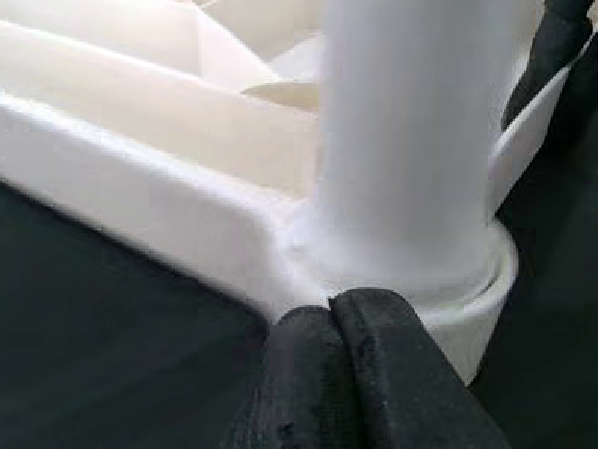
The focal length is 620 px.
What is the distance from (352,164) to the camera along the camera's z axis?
0.402 feet

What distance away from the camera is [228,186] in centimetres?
15.1

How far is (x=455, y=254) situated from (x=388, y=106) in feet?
0.12

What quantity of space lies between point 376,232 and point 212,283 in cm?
6.2

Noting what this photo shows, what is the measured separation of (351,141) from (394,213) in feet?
0.06

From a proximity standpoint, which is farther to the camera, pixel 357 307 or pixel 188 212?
pixel 188 212

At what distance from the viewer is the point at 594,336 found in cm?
18.2

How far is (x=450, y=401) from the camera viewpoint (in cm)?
6.5

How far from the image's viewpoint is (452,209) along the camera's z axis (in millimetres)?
125

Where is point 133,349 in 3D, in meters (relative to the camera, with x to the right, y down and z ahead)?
(-0.044, 0.033, 0.161)

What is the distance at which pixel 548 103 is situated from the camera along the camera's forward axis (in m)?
0.24

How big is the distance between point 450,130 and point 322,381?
0.06m

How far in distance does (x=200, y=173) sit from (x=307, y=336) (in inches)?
3.51

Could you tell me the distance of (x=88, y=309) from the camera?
17.3 centimetres

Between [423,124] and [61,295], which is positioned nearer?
[423,124]

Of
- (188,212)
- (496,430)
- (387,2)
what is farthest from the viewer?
(188,212)

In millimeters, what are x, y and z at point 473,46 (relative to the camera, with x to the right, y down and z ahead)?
(29, -29, 103)

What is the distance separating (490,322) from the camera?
137 millimetres

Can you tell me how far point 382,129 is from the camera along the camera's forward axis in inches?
4.54

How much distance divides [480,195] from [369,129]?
3.1cm

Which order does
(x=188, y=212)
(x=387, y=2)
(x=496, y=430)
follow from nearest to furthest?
(x=496, y=430) → (x=387, y=2) → (x=188, y=212)

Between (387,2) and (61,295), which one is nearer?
(387,2)

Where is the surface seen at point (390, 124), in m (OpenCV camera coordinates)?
(0.017, -0.018, 0.114)
